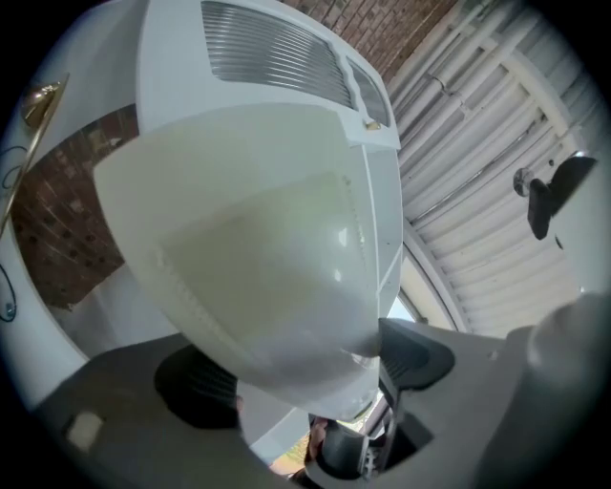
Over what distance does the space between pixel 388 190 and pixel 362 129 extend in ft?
1.216

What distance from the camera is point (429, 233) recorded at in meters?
1.238

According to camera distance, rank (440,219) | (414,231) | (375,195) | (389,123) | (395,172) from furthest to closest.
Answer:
(414,231), (440,219), (375,195), (395,172), (389,123)

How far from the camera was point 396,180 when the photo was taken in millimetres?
460

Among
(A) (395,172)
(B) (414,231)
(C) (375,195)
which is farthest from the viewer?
(B) (414,231)

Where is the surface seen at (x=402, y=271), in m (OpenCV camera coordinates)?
(0.983, 0.265, 1.339)

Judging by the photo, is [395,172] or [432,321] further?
[432,321]

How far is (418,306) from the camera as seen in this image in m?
1.363

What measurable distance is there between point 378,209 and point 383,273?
11.00 inches

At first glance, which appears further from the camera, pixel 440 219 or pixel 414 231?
pixel 414 231

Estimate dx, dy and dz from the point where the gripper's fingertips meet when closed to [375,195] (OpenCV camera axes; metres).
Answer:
(0.269, -0.263, 0.433)

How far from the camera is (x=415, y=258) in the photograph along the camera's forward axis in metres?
1.280

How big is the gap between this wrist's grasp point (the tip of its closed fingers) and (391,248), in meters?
0.553

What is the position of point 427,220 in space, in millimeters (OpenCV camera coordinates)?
(1179, -261, 1181)

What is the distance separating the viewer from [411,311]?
1.396m

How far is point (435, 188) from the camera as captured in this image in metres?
0.997

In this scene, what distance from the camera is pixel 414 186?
3.724 ft

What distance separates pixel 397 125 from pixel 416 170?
1.748ft

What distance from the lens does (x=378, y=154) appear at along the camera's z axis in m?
0.450

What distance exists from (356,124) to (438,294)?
1847 mm

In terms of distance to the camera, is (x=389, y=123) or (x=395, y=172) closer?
(x=389, y=123)

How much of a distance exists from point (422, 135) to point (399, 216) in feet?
2.278

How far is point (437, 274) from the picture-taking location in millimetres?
1167

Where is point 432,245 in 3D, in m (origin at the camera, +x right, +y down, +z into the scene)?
(1.320, -0.005, 1.248)

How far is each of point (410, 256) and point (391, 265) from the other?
106.5cm

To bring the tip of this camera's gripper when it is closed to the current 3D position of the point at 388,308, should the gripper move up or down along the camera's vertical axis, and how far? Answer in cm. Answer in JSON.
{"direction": "down", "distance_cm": 23.9}
